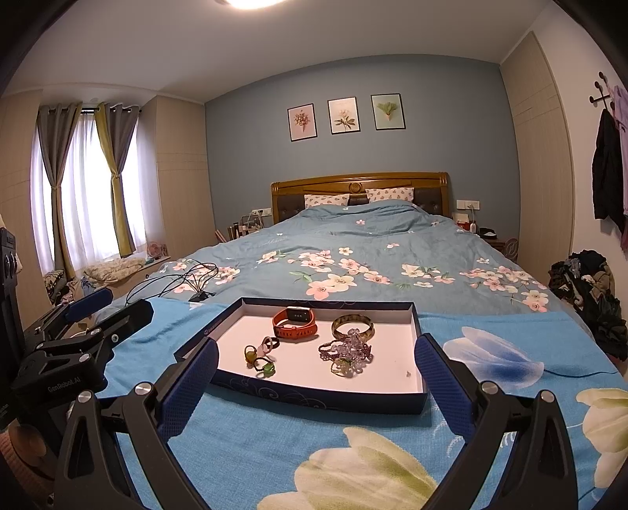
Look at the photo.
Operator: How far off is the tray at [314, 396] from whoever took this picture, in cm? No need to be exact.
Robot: approximately 21cm
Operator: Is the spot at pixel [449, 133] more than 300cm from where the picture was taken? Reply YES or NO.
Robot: NO
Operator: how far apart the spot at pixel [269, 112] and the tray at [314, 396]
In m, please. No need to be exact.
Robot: approximately 2.85m
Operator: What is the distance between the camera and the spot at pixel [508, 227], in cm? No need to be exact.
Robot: approximately 187cm
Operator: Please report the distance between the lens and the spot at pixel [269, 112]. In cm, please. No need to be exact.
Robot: approximately 226cm
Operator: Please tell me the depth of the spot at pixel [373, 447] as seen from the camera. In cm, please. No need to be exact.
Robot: approximately 16cm
